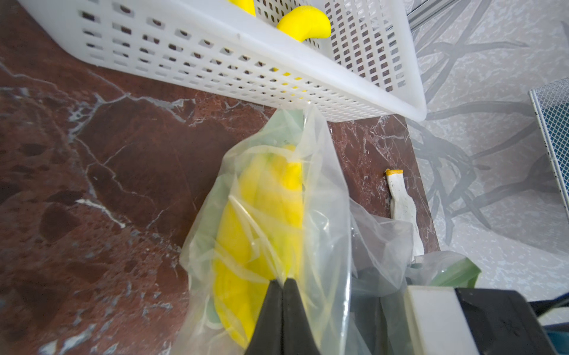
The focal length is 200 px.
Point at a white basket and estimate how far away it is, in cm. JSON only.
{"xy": [198, 45], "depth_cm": 10.0}
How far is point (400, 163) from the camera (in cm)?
44.0
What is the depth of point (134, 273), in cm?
12.2
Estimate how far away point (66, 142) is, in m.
0.114
